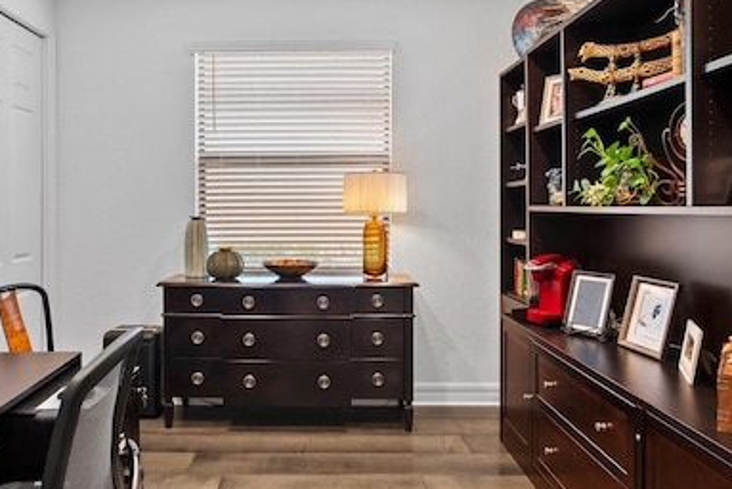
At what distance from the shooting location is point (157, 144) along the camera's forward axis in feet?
12.7

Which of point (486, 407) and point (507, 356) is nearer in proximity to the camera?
point (507, 356)

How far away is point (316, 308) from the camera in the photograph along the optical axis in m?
3.51

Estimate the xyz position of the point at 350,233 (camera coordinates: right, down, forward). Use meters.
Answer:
(-0.11, -0.07, 3.99)

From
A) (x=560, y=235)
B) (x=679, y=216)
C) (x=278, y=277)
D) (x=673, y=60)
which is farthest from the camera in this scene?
(x=278, y=277)

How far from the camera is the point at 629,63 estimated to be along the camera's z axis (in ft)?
8.46

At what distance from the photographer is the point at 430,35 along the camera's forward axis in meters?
3.92

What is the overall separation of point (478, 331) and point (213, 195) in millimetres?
1919

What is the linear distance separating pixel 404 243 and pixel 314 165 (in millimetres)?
762

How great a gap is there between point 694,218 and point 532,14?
1.39 meters

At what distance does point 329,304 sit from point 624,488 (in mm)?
1811

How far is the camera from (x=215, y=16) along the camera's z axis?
12.5ft

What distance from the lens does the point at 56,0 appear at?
373 centimetres

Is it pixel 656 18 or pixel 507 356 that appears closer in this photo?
pixel 656 18

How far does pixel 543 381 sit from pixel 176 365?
6.41ft

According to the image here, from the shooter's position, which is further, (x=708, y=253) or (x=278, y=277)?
(x=278, y=277)

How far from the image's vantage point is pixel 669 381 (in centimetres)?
209

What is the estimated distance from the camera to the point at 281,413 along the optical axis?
3780 mm

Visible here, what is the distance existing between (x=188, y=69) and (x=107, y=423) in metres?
2.92

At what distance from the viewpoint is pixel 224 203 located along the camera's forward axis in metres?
3.93

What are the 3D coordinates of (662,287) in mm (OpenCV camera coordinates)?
(1077, 151, 2403)

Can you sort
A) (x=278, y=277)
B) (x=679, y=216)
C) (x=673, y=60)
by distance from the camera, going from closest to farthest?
(x=673, y=60)
(x=679, y=216)
(x=278, y=277)

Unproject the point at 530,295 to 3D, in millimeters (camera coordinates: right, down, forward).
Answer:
(783, 237, 3111)
